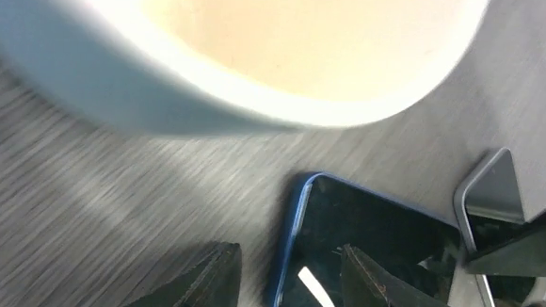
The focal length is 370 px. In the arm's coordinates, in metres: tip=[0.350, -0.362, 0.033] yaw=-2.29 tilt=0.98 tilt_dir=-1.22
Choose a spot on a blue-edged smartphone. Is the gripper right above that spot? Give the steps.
Blue-edged smartphone: at (334, 213)
Where the gripper would land: (266, 245)
Offset right in the picture ~ 0.034 m
Offset up in the picture ~ 0.013 m
Picture right, in the arm's axes = (cos(yaw), sin(yaw)) = (cos(-2.29), sin(-2.29)) = (-0.659, -0.752)
Picture up, in the arm's axes = (-sin(yaw), cos(yaw)) = (0.752, -0.659)
Move = offset right * picture right + offset up * picture up = 0.034 * (-0.659, -0.752) + 0.013 * (0.752, -0.659) = (-0.013, -0.034) m
Target = tip + move = (0.350, -0.362) + (-0.013, -0.034) = (0.337, -0.396) m
Length of the move = sqrt((-0.013)**2 + (-0.034)**2) = 0.036 m
Lined up (within 0.02 m)? 0.036 >= 0.02, so no
